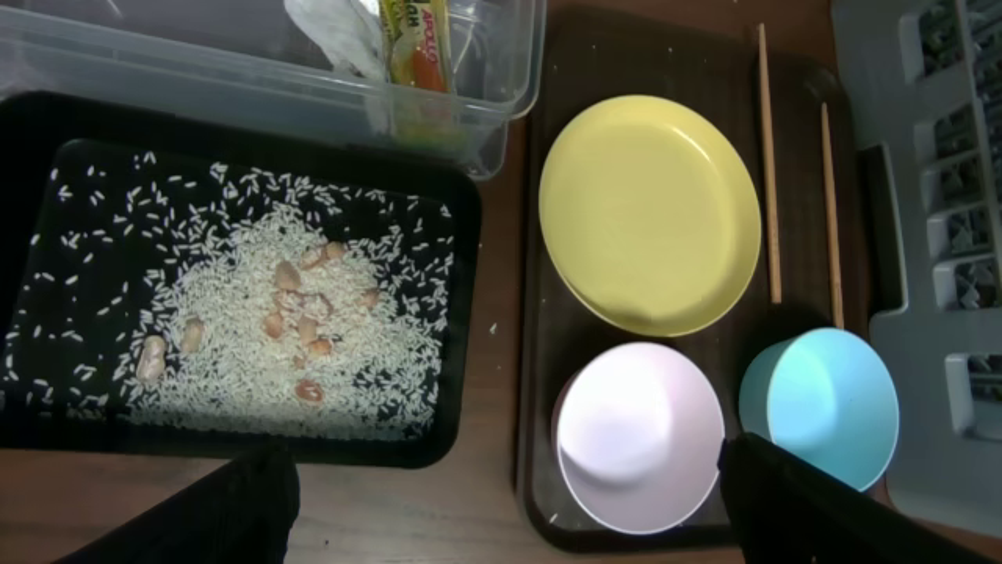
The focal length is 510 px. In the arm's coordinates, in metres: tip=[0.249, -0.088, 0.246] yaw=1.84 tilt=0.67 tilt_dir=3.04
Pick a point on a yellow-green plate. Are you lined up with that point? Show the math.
Yellow-green plate: at (648, 201)
Where the gripper would land, going straight down: (398, 390)
Gap right in the picture ≈ 0.186 m
Gap up in the picture ≈ 0.145 m
Picture right, in the arm's axes = (cos(yaw), sin(yaw)) = (cos(1.84), sin(1.84)) = (-0.266, 0.964)
Picture up, in the arm's axes = (-sin(yaw), cos(yaw)) = (-0.964, -0.266)
Move = gap right × picture right + gap up × picture up = 0.186 × (-0.266, 0.964) + 0.145 × (-0.964, -0.266) = (-0.189, 0.141) m
New position = tip + move = (0.249, -0.088) + (-0.189, 0.141) = (0.060, 0.053) m
Length of the move = √((-0.189)² + 0.141²) = 0.236 m
Lined up (within 0.02 m)? 0.236 ≥ 0.02, so no
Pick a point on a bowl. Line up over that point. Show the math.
Bowl: at (637, 415)
Where the gripper would land, going straight down: (398, 390)
Gap right in the picture ≈ 0.170 m
Gap up in the picture ≈ -0.019 m
Picture right, in the arm's axes = (cos(yaw), sin(yaw)) = (cos(1.84), sin(1.84)) = (-0.266, 0.964)
Picture up, in the arm's axes = (-sin(yaw), cos(yaw)) = (-0.964, -0.266)
Move = gap right × picture right + gap up × picture up = 0.170 × (-0.266, 0.964) + (-0.019) × (-0.964, -0.266) = (-0.027, 0.169) m
New position = tip + move = (0.249, -0.088) + (-0.027, 0.169) = (0.222, 0.081) m
Length of the move = √((-0.027)² + 0.169²) = 0.171 m
Lined up before moving (within 0.02 m)? 0.171 ≥ 0.02, so no
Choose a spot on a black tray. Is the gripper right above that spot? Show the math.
Black tray: at (60, 127)
Where the gripper would land, going straight down: (398, 390)
Gap right in the picture ≈ -0.200 m
Gap up in the picture ≈ 0.150 m
Picture right, in the arm's axes = (cos(yaw), sin(yaw)) = (cos(1.84), sin(1.84)) = (-0.266, 0.964)
Picture up, in the arm's axes = (-sin(yaw), cos(yaw)) = (-0.964, -0.266)
Move = gap right × picture right + gap up × picture up = -0.200 × (-0.266, 0.964) + 0.150 × (-0.964, -0.266) = (-0.091, -0.233) m
New position = tip + move = (0.249, -0.088) + (-0.091, -0.233) = (0.158, -0.321) m
Length of the move = √((-0.091)² + (-0.233)²) = 0.250 m
Lined up (within 0.02 m)? 0.250 ≥ 0.02, so no
